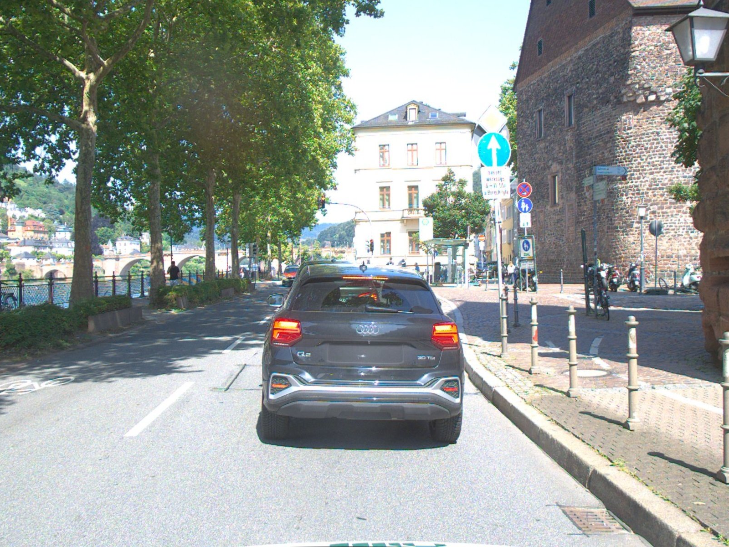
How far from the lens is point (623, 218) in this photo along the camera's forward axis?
41.6m

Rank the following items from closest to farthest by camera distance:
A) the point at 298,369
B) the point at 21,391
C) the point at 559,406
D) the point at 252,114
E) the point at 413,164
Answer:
the point at 298,369
the point at 559,406
the point at 21,391
the point at 252,114
the point at 413,164

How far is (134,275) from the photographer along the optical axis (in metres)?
36.3

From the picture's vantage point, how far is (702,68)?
773 cm

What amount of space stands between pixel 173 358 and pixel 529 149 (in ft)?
151

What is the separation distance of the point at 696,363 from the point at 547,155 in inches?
1708

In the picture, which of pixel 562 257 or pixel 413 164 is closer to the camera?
pixel 562 257

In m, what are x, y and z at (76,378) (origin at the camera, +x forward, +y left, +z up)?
(10.48, 4.13, -1.43)

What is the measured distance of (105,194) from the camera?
38.2 meters

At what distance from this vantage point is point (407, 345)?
5.94m

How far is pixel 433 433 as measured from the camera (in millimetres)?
6229

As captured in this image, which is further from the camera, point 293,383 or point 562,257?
point 562,257

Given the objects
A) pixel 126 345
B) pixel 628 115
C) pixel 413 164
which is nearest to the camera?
pixel 126 345

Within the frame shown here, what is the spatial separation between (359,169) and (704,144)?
61.7m

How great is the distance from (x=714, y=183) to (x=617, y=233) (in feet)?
114

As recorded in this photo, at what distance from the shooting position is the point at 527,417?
7.15 meters

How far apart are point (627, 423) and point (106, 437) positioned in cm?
459

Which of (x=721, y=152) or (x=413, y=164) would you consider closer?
(x=721, y=152)

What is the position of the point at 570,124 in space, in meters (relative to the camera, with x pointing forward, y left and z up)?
(48.29, -13.41, 9.27)

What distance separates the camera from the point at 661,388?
25.6ft

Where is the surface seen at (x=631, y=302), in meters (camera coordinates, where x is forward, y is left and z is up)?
(23.47, -8.45, -0.88)

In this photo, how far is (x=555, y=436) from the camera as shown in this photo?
20.6 feet

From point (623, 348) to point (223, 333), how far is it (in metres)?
8.92
